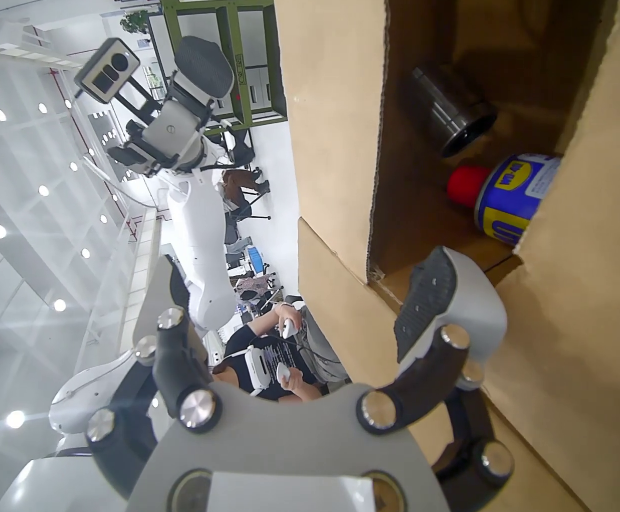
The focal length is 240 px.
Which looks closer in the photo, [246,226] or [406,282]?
[406,282]

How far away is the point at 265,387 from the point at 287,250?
7.476 ft

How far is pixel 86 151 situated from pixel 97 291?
3.26 m

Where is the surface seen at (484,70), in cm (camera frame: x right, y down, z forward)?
(14.1, -14.8, 17.9)

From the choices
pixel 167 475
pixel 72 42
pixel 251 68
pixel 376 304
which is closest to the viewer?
pixel 167 475

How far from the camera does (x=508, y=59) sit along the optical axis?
16.3cm

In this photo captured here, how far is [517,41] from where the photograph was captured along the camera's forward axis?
0.15 m

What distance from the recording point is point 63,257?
155.65 inches

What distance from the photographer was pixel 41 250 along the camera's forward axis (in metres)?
3.60

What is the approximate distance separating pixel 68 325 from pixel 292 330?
5.00 meters

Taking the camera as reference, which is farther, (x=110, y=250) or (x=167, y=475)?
(x=110, y=250)

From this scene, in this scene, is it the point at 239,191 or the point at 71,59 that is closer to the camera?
the point at 239,191

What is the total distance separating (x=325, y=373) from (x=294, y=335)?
8.17 inches

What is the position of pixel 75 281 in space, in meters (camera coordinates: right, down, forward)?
(-4.388, 0.488, 4.071)

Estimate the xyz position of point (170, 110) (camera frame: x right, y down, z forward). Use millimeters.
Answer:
(-149, -153, 233)

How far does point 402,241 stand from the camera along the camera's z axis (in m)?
0.21

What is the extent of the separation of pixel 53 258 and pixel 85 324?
130.3 cm

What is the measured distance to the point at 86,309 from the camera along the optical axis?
4.15 m

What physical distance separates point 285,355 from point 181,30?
6.037ft

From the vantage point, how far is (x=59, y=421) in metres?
0.35

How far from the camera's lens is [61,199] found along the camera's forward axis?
13.588 feet

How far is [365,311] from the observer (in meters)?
0.19

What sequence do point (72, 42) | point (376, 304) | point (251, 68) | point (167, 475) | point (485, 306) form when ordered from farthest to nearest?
point (72, 42) → point (251, 68) → point (376, 304) → point (485, 306) → point (167, 475)
